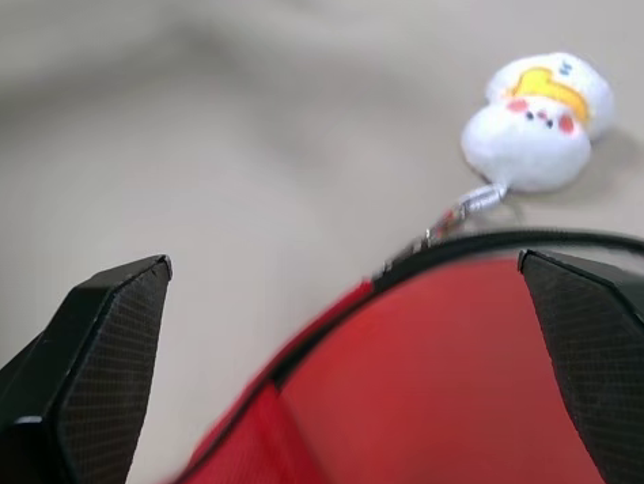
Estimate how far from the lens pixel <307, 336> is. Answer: The camera is 19.0 centimeters from pixel <307, 336>.
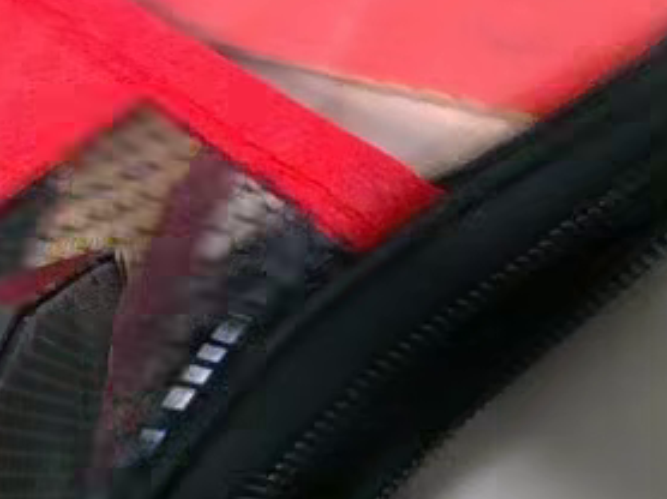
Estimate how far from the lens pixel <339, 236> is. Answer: The camera is 11.0 centimeters from pixel <339, 236>.
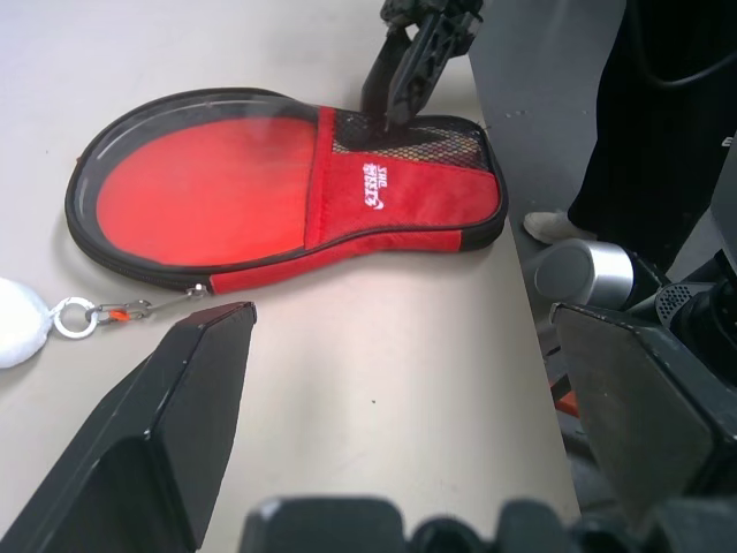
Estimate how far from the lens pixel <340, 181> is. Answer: The camera is 28.2 centimeters from pixel <340, 181>.
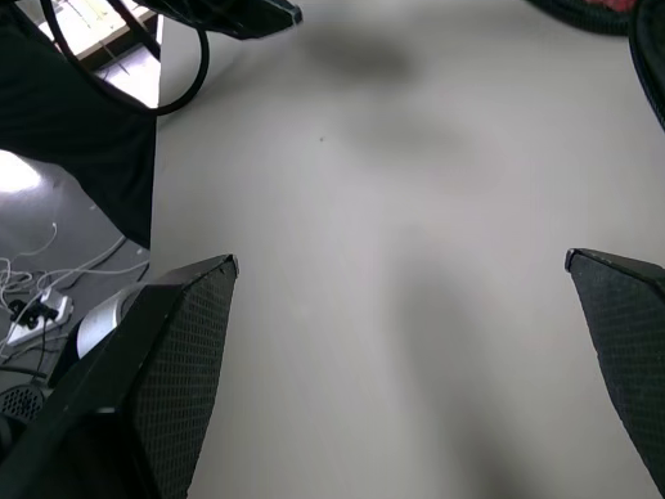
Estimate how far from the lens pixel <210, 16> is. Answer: The camera is 16.6 centimeters from pixel <210, 16>.
